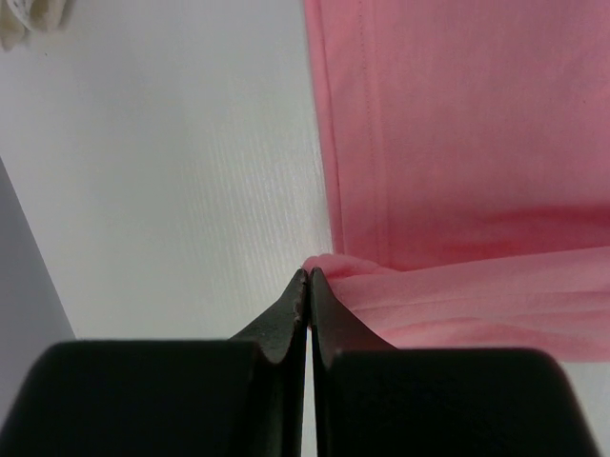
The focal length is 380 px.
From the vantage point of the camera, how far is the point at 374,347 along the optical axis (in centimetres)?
7.9

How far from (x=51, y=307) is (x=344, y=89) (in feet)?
0.83

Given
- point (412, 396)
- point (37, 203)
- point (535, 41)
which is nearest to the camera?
point (412, 396)

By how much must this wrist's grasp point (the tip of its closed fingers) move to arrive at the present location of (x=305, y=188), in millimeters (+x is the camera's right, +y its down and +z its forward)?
(-1, -40, 42)

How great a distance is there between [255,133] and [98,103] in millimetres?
90

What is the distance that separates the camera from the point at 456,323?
0.20m

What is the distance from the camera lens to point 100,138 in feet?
0.68

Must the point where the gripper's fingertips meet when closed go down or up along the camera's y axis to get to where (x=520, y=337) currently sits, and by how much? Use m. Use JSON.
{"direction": "down", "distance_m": 0.037}

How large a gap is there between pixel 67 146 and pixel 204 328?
0.448ft

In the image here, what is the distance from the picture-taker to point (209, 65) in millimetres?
180

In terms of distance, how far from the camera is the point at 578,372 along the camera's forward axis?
19.5 centimetres

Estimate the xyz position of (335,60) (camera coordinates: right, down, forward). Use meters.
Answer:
(0.011, -0.076, 0.166)

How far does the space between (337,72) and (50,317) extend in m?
0.26

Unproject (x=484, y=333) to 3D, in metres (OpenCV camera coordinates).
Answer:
(0.091, 0.054, 0.194)

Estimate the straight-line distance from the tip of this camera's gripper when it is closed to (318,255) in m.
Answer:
0.06

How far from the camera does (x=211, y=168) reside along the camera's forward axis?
0.20 meters

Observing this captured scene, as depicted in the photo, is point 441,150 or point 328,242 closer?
point 441,150

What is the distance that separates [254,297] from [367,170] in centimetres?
10.1

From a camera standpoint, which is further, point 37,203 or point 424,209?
point 37,203

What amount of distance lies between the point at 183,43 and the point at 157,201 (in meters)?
0.09

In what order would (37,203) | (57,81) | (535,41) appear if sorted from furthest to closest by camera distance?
(37,203) > (57,81) > (535,41)

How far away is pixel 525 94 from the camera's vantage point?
155 millimetres

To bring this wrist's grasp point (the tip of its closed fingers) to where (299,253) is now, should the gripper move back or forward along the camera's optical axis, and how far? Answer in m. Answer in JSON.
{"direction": "forward", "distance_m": 0.057}

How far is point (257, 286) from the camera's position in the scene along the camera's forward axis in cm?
22.0

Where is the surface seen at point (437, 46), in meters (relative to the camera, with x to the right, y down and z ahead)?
(0.053, -0.078, 0.156)

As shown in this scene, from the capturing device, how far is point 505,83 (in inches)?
6.11

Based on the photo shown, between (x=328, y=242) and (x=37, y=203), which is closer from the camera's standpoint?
(x=328, y=242)
